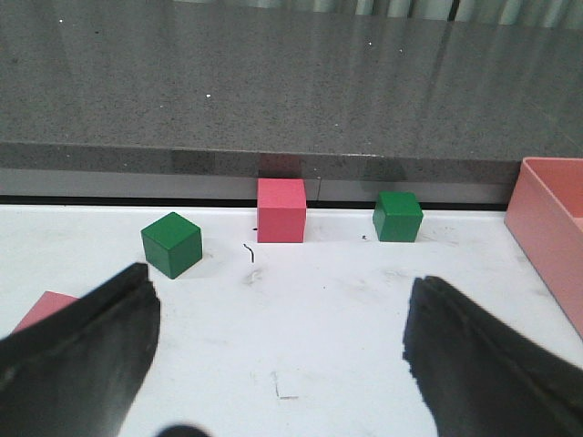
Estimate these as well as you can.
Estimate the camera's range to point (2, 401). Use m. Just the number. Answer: 0.060
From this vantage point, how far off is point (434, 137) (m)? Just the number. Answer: 0.637
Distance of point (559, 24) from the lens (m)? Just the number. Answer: 1.160
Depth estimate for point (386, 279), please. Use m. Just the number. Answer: 0.542
